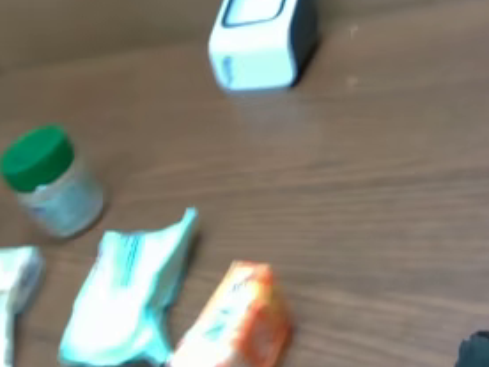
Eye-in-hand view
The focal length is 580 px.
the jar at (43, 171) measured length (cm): 9.8
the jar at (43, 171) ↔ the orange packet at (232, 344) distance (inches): 9.5
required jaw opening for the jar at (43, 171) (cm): 6.1
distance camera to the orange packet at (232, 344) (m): 0.294
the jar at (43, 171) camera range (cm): 47.3
